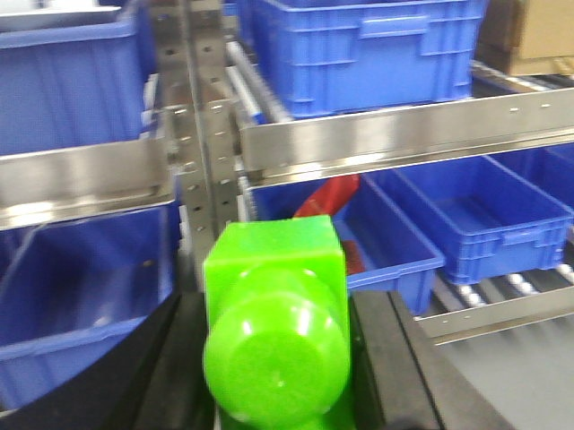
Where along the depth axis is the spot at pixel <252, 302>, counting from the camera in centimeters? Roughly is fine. 9 cm
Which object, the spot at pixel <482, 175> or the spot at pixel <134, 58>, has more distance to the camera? The spot at pixel <482, 175>
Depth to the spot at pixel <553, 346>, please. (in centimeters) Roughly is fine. 106 cm
